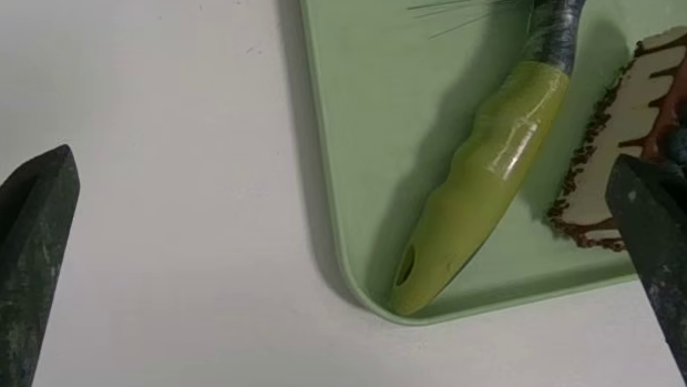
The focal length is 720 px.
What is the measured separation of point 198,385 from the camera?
0.273 m

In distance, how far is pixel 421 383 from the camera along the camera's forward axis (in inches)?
12.04

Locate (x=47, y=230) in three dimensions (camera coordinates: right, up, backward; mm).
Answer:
(-45, -6, -105)

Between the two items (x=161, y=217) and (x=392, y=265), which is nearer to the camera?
(x=161, y=217)

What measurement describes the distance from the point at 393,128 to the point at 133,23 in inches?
4.46

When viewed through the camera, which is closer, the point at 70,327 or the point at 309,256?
the point at 70,327

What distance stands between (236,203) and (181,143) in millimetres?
32

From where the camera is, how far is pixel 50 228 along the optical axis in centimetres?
10.6

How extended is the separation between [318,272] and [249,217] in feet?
0.119

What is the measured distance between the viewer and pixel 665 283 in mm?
110

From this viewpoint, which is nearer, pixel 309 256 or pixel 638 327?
pixel 309 256

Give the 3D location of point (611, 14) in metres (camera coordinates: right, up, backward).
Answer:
(0.124, 0.083, -0.344)

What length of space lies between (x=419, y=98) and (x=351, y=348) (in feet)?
0.357

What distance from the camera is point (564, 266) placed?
33.0cm

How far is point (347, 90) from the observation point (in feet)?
0.972

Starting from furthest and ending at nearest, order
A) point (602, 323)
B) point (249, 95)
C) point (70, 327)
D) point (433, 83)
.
1. point (602, 323)
2. point (433, 83)
3. point (249, 95)
4. point (70, 327)

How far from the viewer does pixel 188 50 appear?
0.276 m

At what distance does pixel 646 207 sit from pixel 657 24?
27.2 centimetres

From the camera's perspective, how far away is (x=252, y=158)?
0.931 ft

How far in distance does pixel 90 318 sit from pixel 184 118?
8.4 cm

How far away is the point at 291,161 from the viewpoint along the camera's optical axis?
0.289 m

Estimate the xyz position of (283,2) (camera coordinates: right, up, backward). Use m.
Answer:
(-0.025, 0.078, -0.291)

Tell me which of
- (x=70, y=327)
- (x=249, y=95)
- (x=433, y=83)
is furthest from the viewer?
(x=433, y=83)
